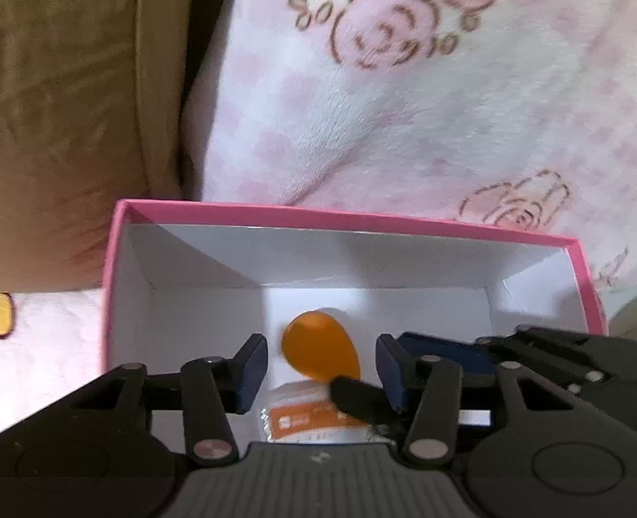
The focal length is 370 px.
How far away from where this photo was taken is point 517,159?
0.570 feet

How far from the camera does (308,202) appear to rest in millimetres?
179

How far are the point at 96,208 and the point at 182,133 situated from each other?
6.6 cm

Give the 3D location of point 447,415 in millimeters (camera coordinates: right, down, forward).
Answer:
(28, 33, 71)

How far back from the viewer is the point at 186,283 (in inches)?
8.39

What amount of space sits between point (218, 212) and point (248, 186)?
0.124 ft

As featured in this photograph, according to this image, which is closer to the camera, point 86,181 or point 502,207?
point 86,181

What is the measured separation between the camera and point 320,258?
0.198 meters

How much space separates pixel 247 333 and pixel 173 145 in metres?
0.123

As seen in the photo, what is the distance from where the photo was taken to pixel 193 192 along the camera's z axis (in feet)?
0.662

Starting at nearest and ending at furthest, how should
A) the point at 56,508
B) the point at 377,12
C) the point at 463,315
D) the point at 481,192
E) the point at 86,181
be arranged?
1. the point at 56,508
2. the point at 377,12
3. the point at 86,181
4. the point at 481,192
5. the point at 463,315

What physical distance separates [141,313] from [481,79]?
0.642ft

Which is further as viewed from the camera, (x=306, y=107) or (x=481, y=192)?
(x=481, y=192)

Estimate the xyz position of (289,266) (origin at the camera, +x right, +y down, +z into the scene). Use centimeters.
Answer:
(-1.6, 0.4, 20.3)

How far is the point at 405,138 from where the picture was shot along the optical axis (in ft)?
0.499

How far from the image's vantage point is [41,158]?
0.104 metres

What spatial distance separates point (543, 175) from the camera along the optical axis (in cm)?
18.9

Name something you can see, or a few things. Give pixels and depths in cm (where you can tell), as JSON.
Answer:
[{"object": "plush blanket", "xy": [463, 100], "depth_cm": 13.6}, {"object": "rectangular cardboard box", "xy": [354, 221], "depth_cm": 16.2}, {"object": "black tapered stem", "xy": [362, 399]}, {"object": "crinkly clear packet", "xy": [310, 419]}]
